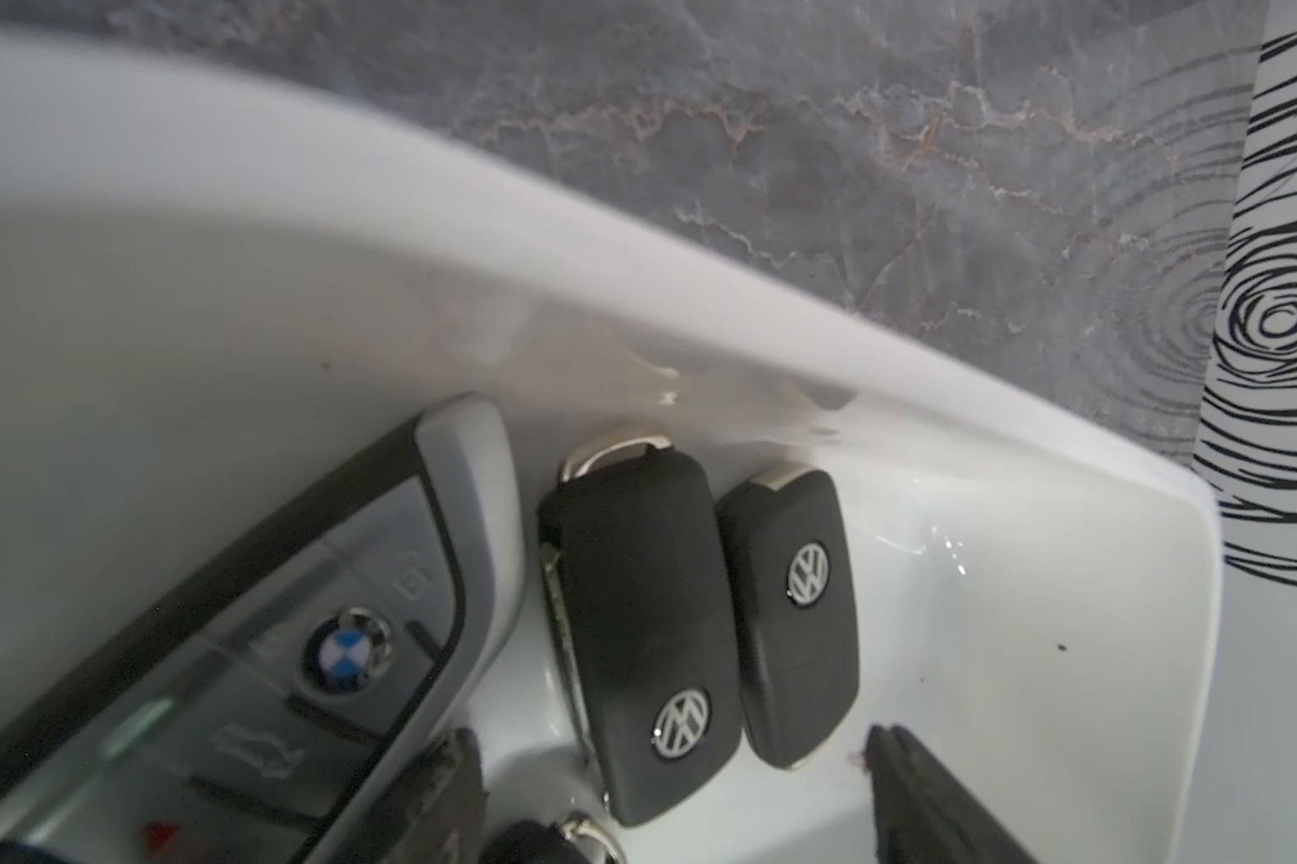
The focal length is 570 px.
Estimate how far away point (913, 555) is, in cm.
17.1
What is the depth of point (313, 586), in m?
0.073
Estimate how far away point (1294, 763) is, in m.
0.341
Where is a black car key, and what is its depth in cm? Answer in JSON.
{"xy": [778, 513], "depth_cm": 11.4}
